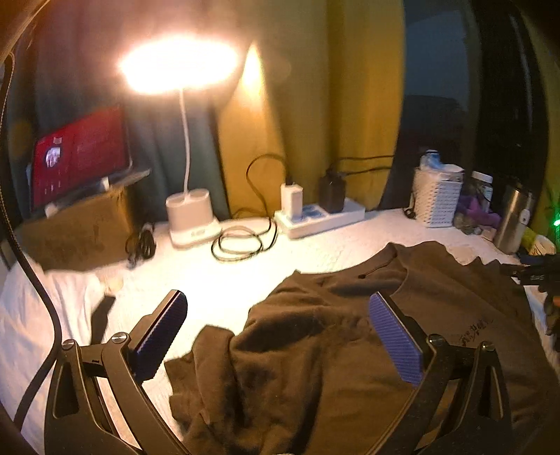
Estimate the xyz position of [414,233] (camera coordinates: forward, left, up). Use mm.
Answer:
(386, -281, -4)

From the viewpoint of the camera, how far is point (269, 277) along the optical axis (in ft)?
1.010

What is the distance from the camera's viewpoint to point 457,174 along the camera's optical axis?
31.7cm

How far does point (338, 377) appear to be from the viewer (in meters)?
0.171

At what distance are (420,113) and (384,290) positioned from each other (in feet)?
1.399

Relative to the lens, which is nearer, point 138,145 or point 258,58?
point 258,58

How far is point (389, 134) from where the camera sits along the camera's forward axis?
352 mm

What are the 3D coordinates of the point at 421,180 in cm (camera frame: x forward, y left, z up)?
(39.4, -31.7, 11.5)

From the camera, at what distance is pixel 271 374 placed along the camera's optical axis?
0.153 m

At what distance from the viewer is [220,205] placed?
0.441 meters

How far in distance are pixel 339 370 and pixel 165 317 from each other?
18.0 centimetres

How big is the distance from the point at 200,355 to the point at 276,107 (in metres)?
0.359

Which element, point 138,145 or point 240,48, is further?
point 138,145

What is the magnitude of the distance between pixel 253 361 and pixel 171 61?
1.247 feet

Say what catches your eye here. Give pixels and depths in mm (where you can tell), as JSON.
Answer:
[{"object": "white textured cloth", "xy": [224, 280], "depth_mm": 301}, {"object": "dark brown T-shirt", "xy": [350, 336], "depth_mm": 211}, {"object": "lit desk lamp", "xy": [188, 217], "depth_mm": 388}, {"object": "red-screened tablet", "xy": [77, 158]}]

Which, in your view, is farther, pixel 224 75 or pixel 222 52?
pixel 224 75

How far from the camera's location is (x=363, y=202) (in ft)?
1.534

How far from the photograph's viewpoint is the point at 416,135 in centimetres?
35.6
